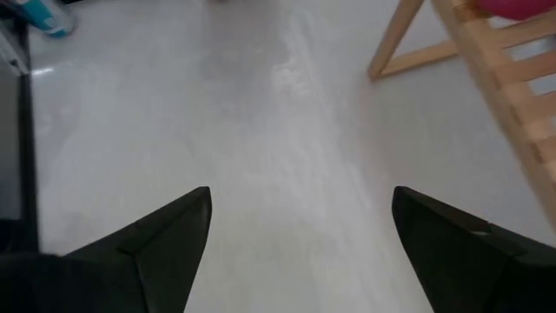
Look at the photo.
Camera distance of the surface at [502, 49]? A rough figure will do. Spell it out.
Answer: twenty centimetres
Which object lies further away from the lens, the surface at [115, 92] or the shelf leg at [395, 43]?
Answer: the surface at [115, 92]
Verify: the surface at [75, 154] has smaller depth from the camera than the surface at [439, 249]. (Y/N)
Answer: N
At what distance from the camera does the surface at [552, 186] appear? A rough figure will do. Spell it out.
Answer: seventeen centimetres
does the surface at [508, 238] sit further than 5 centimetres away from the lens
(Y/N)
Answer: Y
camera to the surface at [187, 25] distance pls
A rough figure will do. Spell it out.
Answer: forty-two centimetres
